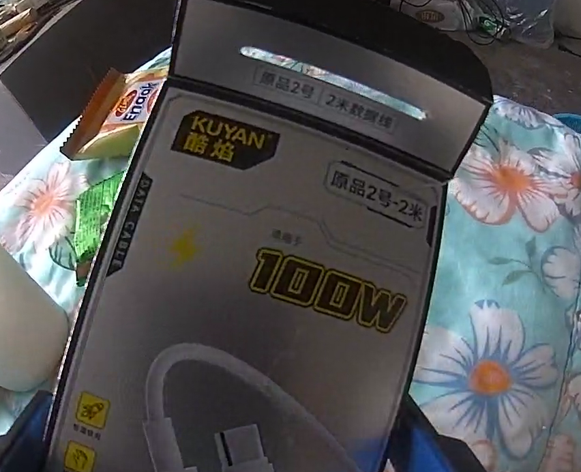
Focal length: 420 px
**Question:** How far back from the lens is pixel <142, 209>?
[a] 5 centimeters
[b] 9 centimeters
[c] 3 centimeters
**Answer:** b

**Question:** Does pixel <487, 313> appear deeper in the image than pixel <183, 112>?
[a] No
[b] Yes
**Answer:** b

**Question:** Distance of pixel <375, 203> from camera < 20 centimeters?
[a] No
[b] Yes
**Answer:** b

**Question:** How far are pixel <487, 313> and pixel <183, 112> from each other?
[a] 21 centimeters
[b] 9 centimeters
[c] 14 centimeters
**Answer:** c

